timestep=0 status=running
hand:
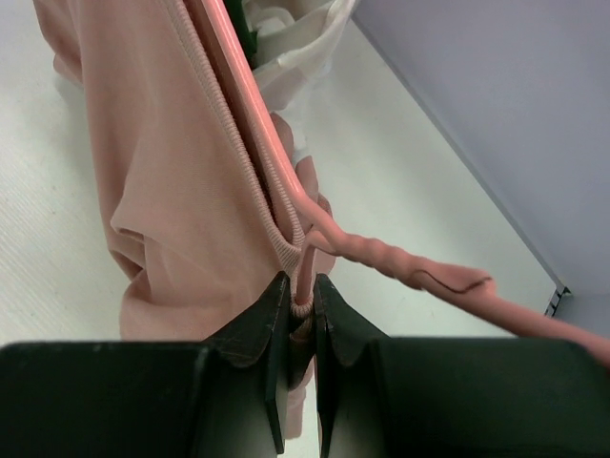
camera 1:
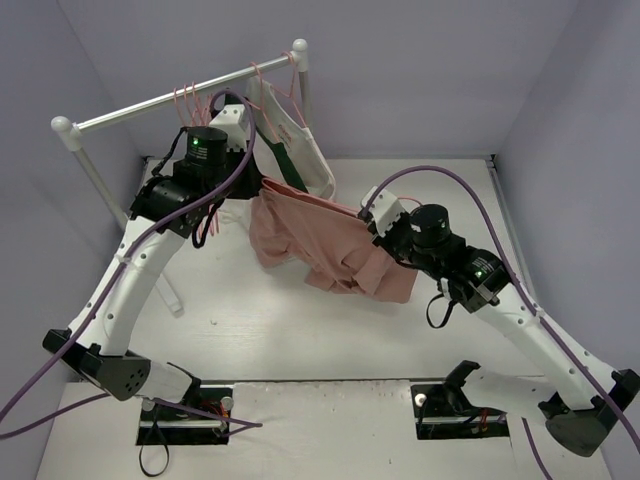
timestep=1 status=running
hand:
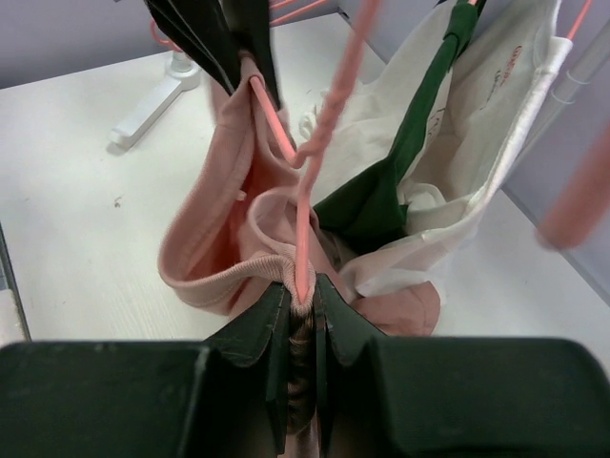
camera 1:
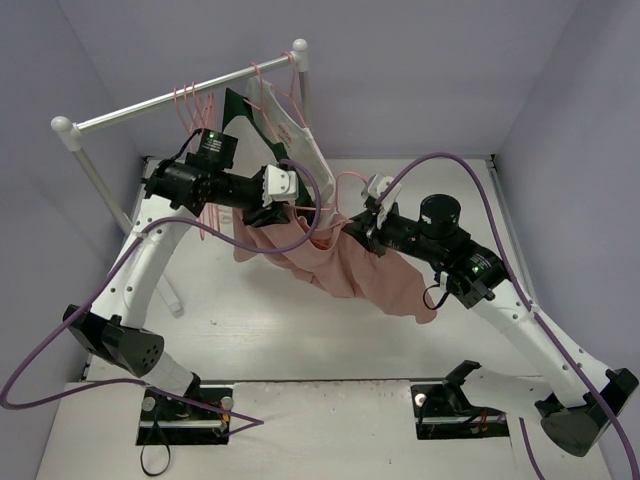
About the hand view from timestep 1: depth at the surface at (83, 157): 54.9 cm
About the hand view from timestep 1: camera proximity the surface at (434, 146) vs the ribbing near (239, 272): the ribbing near (239, 272)
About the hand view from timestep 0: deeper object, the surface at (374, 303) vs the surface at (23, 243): the surface at (374, 303)
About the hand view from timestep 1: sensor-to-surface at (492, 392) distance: 3.1 cm
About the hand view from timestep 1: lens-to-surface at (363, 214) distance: 34.6 cm
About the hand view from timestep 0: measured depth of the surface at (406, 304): 51.8 cm
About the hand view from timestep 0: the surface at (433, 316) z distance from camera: 53.4 cm
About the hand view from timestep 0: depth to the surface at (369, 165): 54.3 cm
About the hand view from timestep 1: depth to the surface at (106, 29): 63.0 cm
